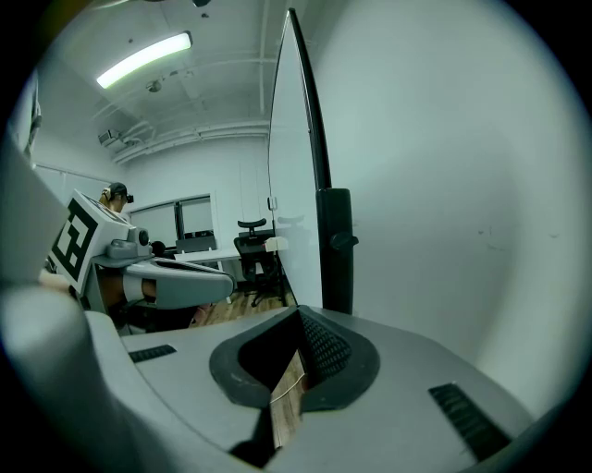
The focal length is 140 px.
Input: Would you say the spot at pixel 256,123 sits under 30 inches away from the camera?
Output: No
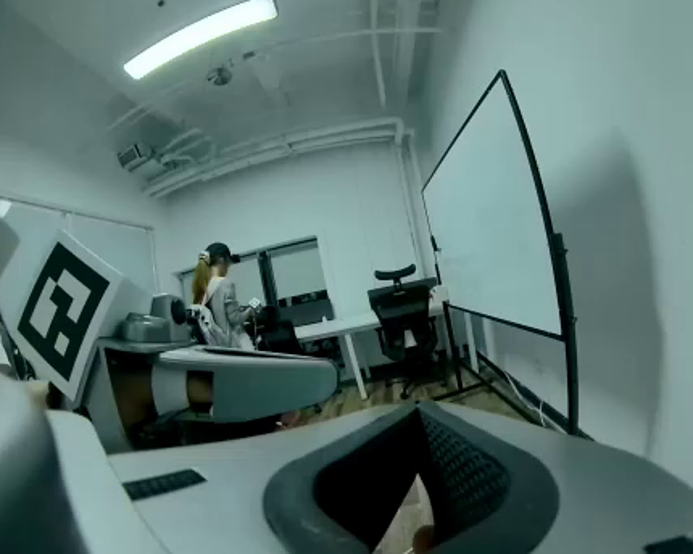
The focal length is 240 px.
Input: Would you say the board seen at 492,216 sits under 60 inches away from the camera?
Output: Yes
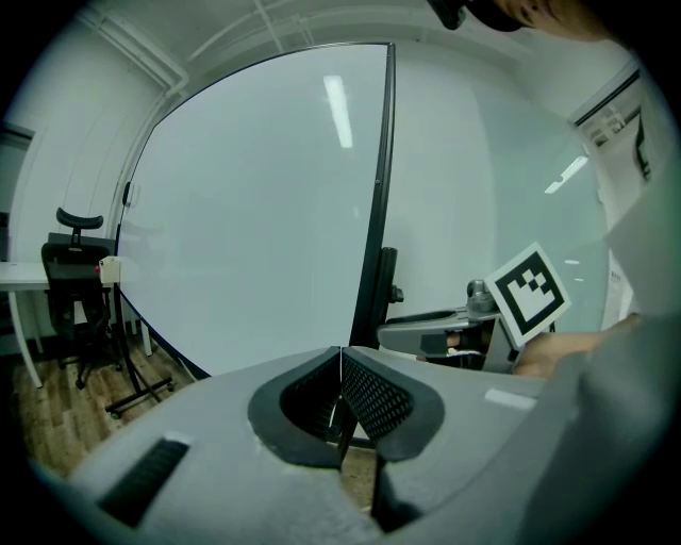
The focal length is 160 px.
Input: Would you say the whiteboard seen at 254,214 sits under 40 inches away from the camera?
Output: Yes
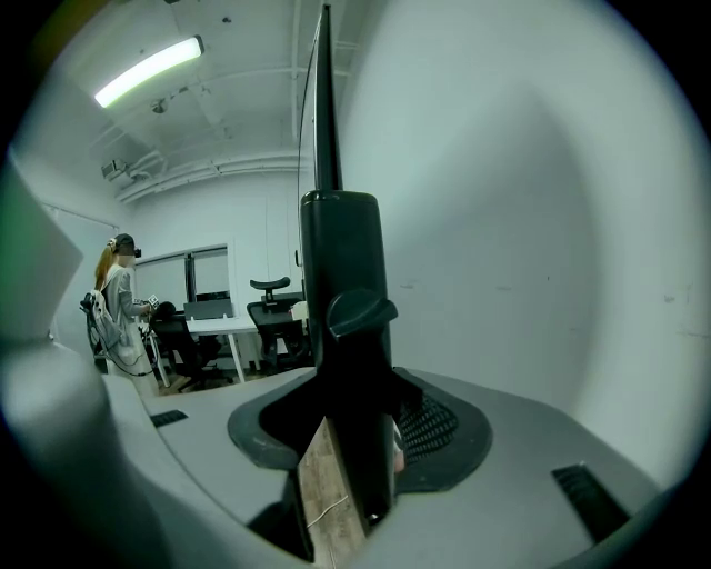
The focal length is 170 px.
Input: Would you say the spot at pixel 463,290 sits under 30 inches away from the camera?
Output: Yes
